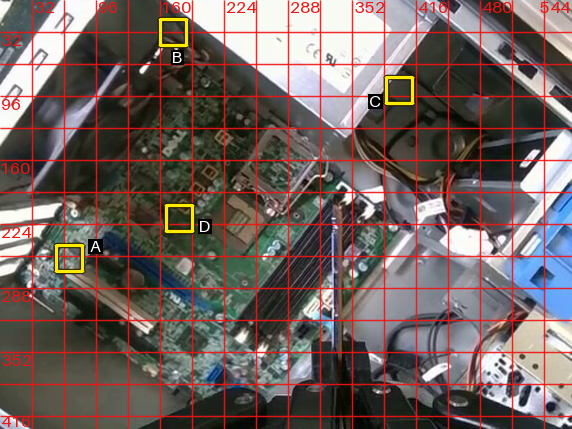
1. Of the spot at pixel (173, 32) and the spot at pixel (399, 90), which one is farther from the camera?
The spot at pixel (399, 90).
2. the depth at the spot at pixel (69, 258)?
Around 395 mm.
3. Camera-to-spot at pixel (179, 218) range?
The spot at pixel (179, 218) sits about 391 mm away.
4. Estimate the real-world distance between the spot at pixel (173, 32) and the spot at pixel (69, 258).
Estimated: 216 mm.
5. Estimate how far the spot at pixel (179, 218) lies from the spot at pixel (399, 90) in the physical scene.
It's about 223 mm.
